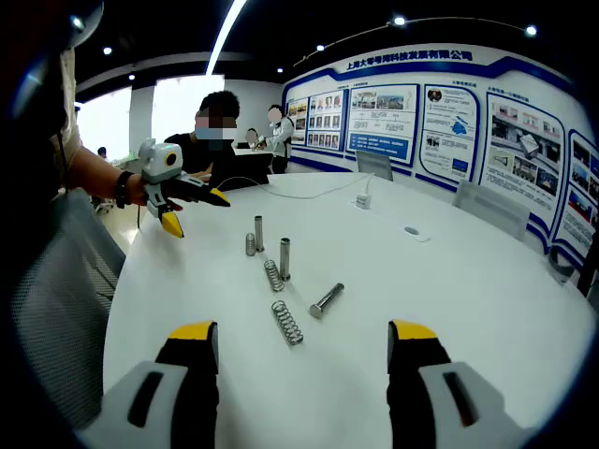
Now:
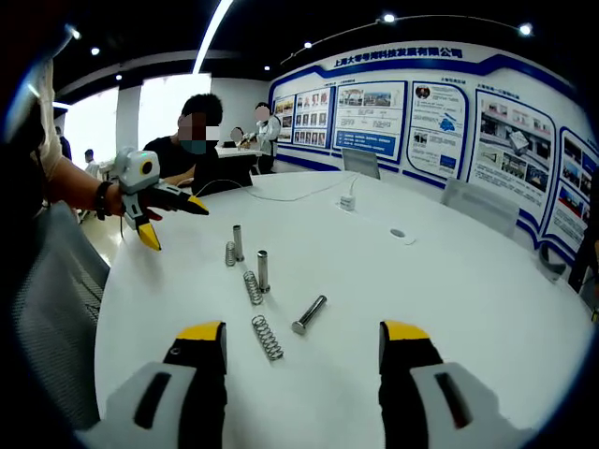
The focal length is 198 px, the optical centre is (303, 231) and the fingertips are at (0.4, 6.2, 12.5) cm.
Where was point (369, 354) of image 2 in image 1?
[378, 349]
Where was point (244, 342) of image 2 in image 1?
[264, 328]
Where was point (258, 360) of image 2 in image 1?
[278, 345]
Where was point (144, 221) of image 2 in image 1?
[167, 209]
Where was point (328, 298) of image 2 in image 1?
[345, 286]
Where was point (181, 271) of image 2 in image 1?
[201, 259]
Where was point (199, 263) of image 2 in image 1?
[220, 252]
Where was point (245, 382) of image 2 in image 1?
[261, 369]
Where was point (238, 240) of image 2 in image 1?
[258, 231]
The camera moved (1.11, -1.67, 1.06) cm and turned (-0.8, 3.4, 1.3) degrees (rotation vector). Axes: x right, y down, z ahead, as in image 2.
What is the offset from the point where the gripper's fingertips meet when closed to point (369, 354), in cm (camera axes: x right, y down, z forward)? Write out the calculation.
Same point in image 1: (378, 349)
Lens distortion: too large to triangulate
Estimated depth ≈ 16.8 cm
Right of the camera ≈ 6.8 cm
Down from the camera ≈ 12.7 cm
From the fingertips = (right, down, depth) - fingertips = (6.8, 12.7, 16.8) - (0.4, 6.2, 12.5) = (6.4, 6.5, 4.3) cm
Would the fingertips close on that exact spot? no
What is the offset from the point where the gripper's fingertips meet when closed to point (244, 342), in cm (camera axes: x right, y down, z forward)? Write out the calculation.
Same point in image 1: (264, 328)
Lens distortion: too large to triangulate
Estimated depth ≈ 17.2 cm
Right of the camera ≈ -6.0 cm
Down from the camera ≈ 11.4 cm
From the fingertips = (right, down, depth) - fingertips = (-6.0, 11.4, 17.2) - (0.4, 6.2, 12.5) = (-6.4, 5.2, 4.7) cm
Would the fingertips close on that exact spot? no
